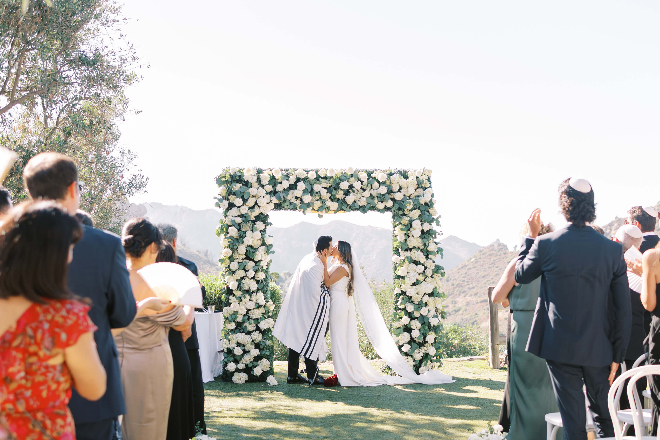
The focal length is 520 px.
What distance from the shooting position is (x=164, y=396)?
3131 millimetres

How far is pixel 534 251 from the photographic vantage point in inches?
126

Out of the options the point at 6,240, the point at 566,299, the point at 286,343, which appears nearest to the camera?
the point at 6,240

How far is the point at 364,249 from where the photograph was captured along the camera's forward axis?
50625 millimetres

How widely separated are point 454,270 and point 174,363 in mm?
29534

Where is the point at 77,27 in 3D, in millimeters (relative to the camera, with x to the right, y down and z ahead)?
(-3930, -3001, 8094)

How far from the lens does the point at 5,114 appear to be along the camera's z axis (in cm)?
862

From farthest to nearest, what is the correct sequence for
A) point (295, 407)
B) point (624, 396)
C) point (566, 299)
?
point (295, 407) → point (624, 396) → point (566, 299)

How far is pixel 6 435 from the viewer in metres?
1.58

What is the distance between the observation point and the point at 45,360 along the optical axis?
5.44 ft

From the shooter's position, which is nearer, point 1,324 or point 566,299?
point 1,324

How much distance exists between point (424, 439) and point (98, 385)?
12.2 feet

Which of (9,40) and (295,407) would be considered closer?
(295,407)

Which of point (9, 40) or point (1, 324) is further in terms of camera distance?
point (9, 40)

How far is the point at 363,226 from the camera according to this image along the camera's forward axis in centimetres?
5603

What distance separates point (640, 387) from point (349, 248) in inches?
181

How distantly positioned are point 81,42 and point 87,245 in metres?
7.75

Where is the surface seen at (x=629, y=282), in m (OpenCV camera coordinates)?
(2.39, 0.50, 4.15)

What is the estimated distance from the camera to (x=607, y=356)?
117 inches

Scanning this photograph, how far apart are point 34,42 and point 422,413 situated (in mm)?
7561

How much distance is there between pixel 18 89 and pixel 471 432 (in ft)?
27.5

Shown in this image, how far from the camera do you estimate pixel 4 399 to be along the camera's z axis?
5.34 feet

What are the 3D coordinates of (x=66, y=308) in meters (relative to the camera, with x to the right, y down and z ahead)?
(-0.85, 0.29, 1.68)
